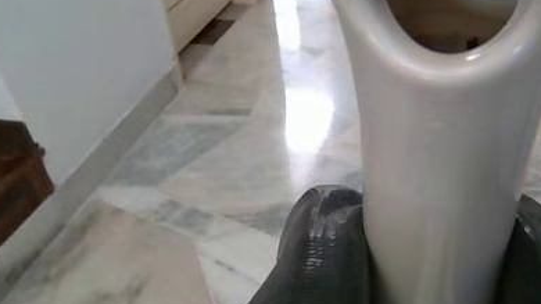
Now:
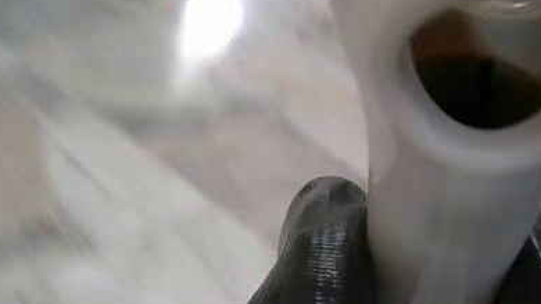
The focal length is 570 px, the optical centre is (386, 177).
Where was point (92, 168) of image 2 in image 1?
[243, 267]
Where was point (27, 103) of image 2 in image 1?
[178, 228]
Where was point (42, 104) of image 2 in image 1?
[190, 226]
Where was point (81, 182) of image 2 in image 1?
[237, 282]
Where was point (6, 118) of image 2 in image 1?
[166, 246]
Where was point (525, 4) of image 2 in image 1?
moved
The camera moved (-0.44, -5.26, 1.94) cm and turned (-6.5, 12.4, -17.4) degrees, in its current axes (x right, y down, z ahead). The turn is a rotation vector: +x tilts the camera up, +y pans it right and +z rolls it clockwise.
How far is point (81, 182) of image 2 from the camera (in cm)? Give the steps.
Same point in image 1: (237, 282)
Lens distortion: small
Without the rotation = (237, 282) rotated by (6.5, -12.4, 17.4) degrees = (82, 151)
Shift in y = 151 - 182 = -31 px
Pixels from centre = 151 - 177 = -26 px
Depth = (focal length · move down - pixels from centre · move ahead) / shift = (570 · (-5.26) - (-26) · 1.94) / (-31) = (-2998.2 - (-50.44)) / (-31) = -2947.76 / (-31) = 95.1 cm
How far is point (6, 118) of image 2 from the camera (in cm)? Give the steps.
Same point in image 1: (166, 246)
Lens distortion: small
Without the rotation = (166, 246) rotated by (6.5, -12.4, 17.4) degrees = (9, 89)
Shift in y = 89 - 118 = -29 px
Pixels from centre = 89 - 177 = -88 px
Depth = (focal length · move down - pixels from centre · move ahead) / shift = (570 · (-5.26) - (-88) · 1.94) / (-29) = (-2998.2 - (-170.72)) / (-29) = -2827.48 / (-29) = 97.5 cm
